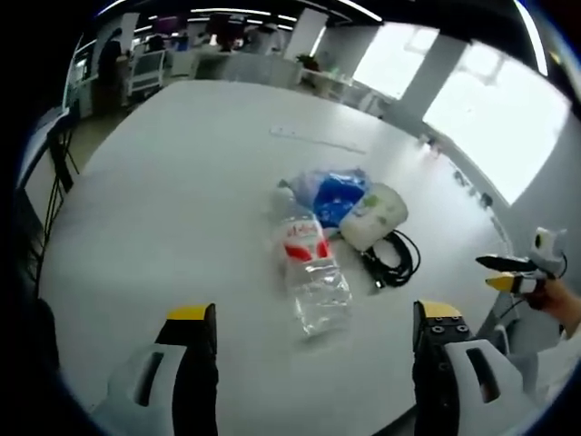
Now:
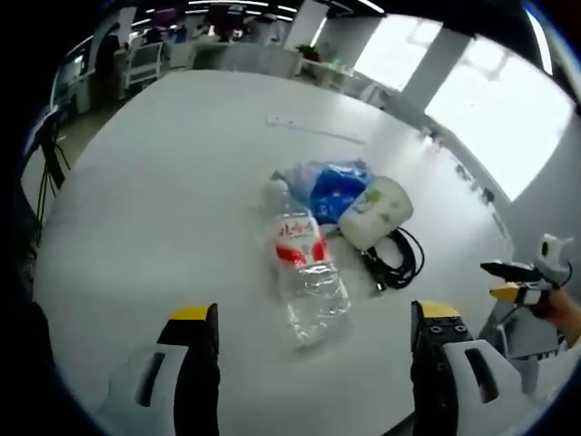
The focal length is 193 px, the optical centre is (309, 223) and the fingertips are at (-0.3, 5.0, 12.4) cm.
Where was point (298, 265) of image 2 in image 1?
[305, 261]
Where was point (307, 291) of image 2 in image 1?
[312, 286]
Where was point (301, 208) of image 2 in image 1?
[307, 212]
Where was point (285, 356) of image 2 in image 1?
[289, 349]
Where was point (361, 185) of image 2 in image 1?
[360, 192]
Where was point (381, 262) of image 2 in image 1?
[379, 261]
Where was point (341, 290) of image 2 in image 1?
[343, 284]
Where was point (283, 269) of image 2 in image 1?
[291, 265]
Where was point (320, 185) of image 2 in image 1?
[322, 192]
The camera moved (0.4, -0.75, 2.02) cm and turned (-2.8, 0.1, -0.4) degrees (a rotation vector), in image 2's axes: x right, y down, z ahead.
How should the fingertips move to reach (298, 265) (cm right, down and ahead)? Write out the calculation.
In image 1: (305, 261)
Lens distortion: small
Without the rotation = (305, 261) rotated by (2.8, -0.1, 0.4) degrees = (304, 251)
Parallax in y = 251 - 265 = -14 px
Pixels from centre = 251 - 223 = 28 px
Depth = (focal length * move down - pixels from centre * move ahead) / parallax = (193 * (-0.75) - 28 * 2.02) / (-14) = (-144.75 - 56.56) / (-14) = -201.31 / (-14) = 14.4 cm
Right of the camera = (x - centre x) * depth / focal length = (298 - 309) * 14.4 / 193 = -0.8 cm
Down from the camera = (y - centre y) * depth / focal length = (265 - 223) * 14.4 / 193 = 3.1 cm
From the fingertips = (right, down, depth) - fingertips = (-0.8, 3.1, 14.4) - (-0.3, 5.0, 12.4) = (-0.5, -1.9, 2.0) cm
Between the fingers? no
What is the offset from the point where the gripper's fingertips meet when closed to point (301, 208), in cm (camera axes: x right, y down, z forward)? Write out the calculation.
In image 1: (307, 212)
Lens distortion: small
Without the rotation = (307, 212) rotated by (2.8, -0.1, 0.4) degrees = (307, 202)
Parallax in x = 307 - 301 = 6 px, too small to triangulate
Depth ~ 19.9 cm
Right of the camera = (x - centre x) * depth / focal length = (301 - 309) * 19.9 / 193 = -0.8 cm
Down from the camera = (y - centre y) * depth / focal length = (208 - 223) * 19.9 / 193 = -1.5 cm
From the fingertips = (right, down, depth) - fingertips = (-0.8, -1.5, 19.9) - (-0.3, 5.0, 12.4) = (-0.5, -6.5, 7.5) cm
Between the fingers? no
